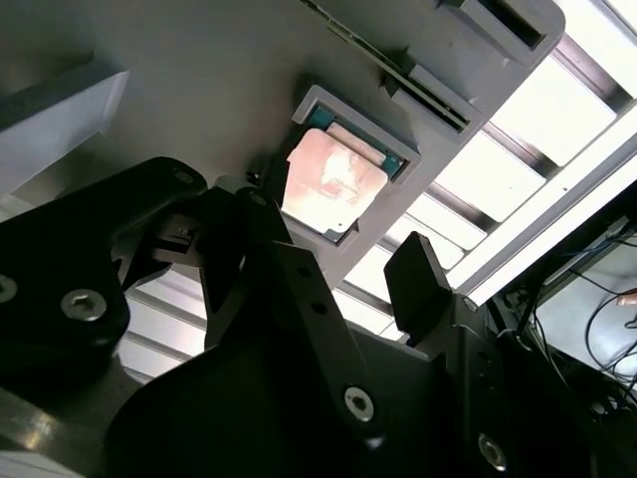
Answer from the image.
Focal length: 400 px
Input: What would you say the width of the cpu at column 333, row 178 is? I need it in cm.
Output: About 4.1 cm.
